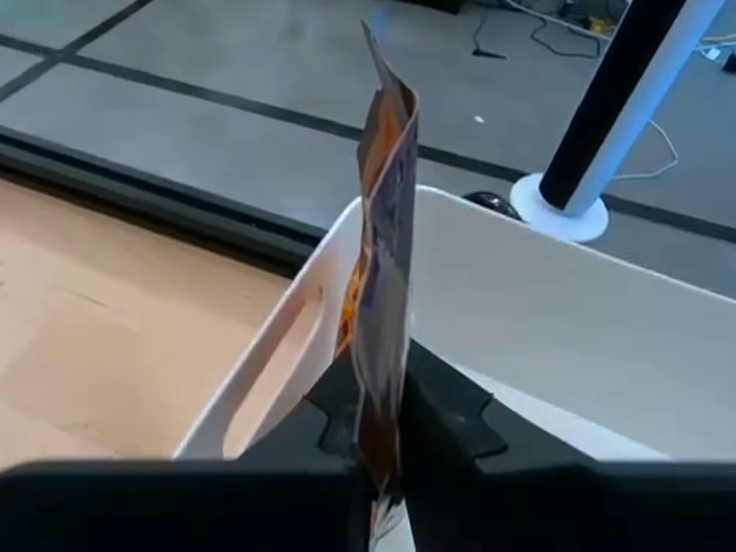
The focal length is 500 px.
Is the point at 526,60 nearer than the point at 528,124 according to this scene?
No

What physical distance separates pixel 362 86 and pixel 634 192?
1037mm

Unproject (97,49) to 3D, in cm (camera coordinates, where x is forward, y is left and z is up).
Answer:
(194.3, 109.7, 91.7)

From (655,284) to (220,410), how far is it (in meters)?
0.128

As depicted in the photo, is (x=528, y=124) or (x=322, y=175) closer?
(x=322, y=175)

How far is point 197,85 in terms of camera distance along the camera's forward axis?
185.1cm

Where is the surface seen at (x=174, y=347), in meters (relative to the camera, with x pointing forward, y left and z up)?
(0.209, 0.083, -0.031)

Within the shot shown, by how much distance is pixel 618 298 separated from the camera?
159 mm

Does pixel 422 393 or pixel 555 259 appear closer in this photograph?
pixel 422 393

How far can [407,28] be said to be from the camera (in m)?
2.298

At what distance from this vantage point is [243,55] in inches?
79.38

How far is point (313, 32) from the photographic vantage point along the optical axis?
2.195 m

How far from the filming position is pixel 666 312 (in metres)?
0.155

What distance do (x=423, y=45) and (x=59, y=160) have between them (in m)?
2.207

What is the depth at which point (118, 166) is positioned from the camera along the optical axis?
0.252m

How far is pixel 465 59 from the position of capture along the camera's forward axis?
7.101 feet

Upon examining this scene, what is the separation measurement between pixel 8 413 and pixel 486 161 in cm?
167.9
